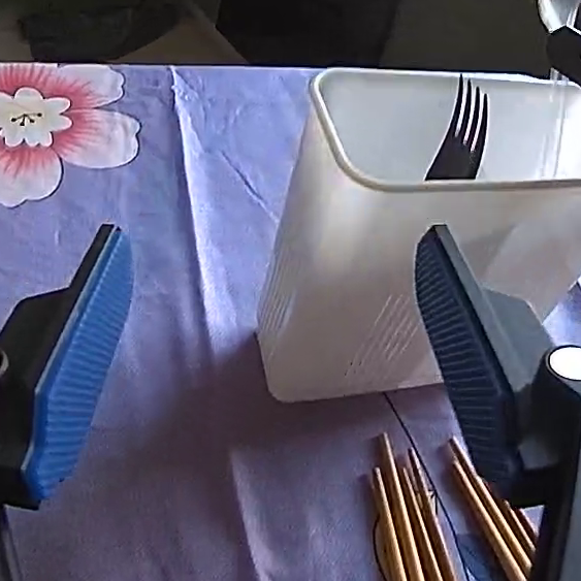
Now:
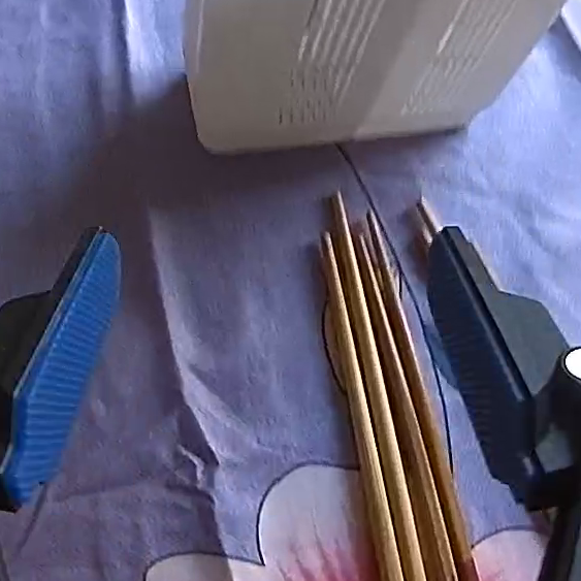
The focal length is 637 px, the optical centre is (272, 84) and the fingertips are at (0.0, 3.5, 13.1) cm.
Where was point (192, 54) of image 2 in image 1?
[274, 329]
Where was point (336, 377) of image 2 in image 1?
[386, 579]
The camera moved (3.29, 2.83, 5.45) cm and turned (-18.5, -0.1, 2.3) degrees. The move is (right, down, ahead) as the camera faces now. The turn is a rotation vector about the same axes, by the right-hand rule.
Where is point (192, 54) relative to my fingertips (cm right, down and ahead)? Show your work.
In image 1: (274, 329)
Lens distortion: large, but it has little effect on this depth
Without the rotation = (274, 329) rotated by (18.5, 0.1, -2.3) degrees = (280, 112)
Disparity in x = 280 - 192 = 88 px
Pixels from centre = 280 - 272 = 8 px
Depth = (focal length × move right - pixels from centre × move ahead) / disparity = (637 × 3.29 - 8 × 5.45) / 88 = (2095.73 - 43.6) / 88 = 2052.13 / 88 = 23.3 cm
Right of the camera = (x - centre x) × depth / focal length = (192 - 272) × 23.3 / 637 = -2.9 cm
Down from the camera = (y - centre y) × depth / focal length = (54 - 84) × 23.3 / 637 = -1.1 cm
Offset = (right, down, depth) - fingertips = (-2.9, -1.1, 23.3) - (0.0, 3.5, 13.1) = (-2.9, -4.6, 10.2) cm
Between the fingers? no
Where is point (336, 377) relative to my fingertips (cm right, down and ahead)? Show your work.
In image 1: (386, 579)
Lens distortion: too large to triangulate
Estimated depth ≈ 21.0 cm
Right of the camera ≈ 2.3 cm
Down from the camera ≈ 10.5 cm
Offset = (right, down, depth) - fingertips = (2.3, 10.5, 21.0) - (0.0, 3.5, 13.1) = (2.3, 7.0, 7.9) cm
Between the fingers? no
